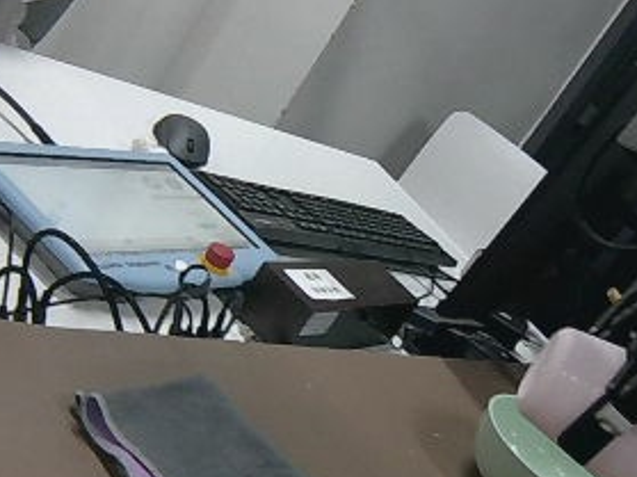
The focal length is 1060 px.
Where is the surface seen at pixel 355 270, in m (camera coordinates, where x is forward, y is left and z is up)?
(1.237, -0.042, -0.037)

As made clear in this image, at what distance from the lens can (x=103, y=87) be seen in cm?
146.3

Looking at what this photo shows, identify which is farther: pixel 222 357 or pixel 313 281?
pixel 313 281

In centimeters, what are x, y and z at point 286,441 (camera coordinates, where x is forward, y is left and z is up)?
(76.8, 2.3, -14.6)

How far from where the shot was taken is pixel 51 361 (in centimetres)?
69.9

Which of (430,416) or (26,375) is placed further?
(430,416)

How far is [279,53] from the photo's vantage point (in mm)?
2565

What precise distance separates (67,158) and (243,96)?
1.498 metres

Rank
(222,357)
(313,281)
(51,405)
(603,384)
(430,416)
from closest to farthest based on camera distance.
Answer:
(603,384)
(51,405)
(222,357)
(430,416)
(313,281)

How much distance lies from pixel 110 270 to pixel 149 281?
0.123ft

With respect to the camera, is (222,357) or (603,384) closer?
(603,384)

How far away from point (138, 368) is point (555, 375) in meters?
0.316

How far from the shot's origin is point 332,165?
174.0cm

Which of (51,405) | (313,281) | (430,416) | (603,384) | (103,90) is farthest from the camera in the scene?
(103,90)

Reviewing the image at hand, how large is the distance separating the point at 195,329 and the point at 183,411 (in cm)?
33.2

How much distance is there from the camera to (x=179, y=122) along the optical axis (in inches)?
56.32

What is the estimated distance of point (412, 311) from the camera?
1.262 m

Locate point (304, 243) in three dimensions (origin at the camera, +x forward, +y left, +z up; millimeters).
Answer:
(1322, 16, -6)

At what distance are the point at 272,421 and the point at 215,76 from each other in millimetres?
1975

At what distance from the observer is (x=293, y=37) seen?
2.545m

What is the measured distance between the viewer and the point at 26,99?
1292 mm

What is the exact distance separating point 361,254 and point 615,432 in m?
0.898

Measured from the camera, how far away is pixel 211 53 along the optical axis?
269.0cm
